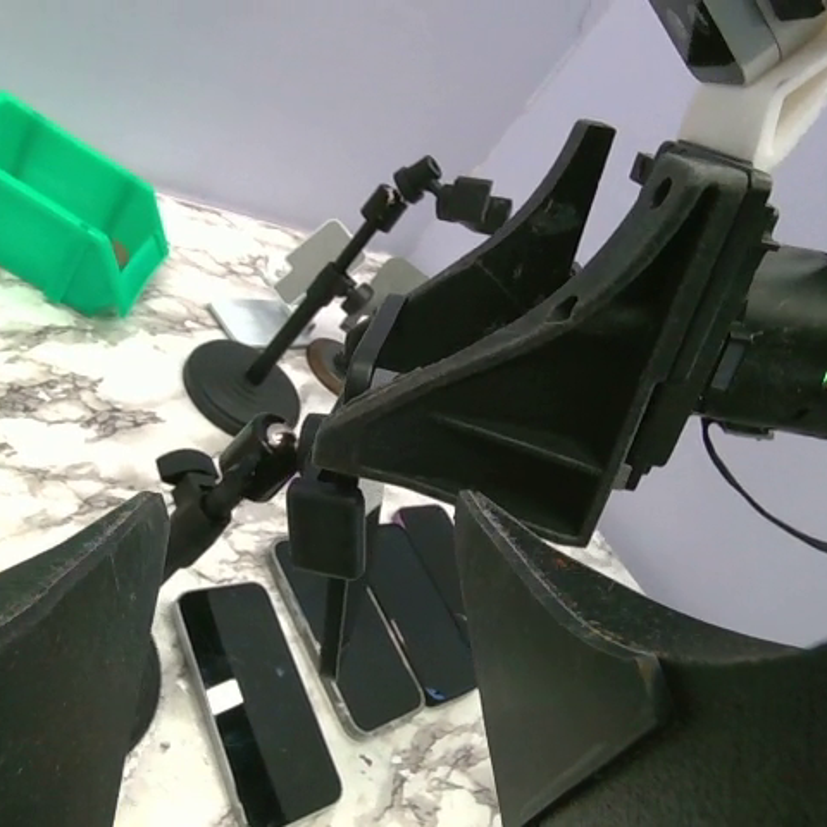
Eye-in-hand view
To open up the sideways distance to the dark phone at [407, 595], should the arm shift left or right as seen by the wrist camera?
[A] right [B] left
B
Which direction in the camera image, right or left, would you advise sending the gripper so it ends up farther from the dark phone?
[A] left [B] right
A
